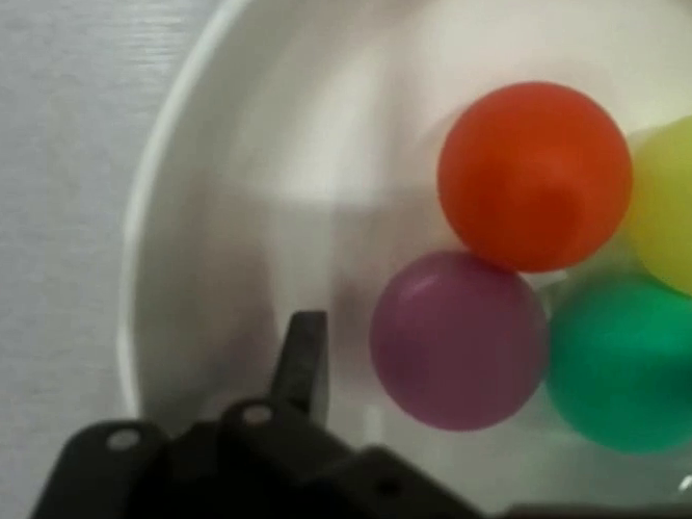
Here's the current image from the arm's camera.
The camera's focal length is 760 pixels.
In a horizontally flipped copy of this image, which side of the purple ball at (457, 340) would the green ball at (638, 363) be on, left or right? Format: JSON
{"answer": "left"}

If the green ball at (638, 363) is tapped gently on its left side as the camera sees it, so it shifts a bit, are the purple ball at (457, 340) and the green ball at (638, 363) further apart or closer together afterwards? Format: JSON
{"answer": "further apart"}

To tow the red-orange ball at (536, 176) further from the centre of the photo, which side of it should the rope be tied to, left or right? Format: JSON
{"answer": "right"}

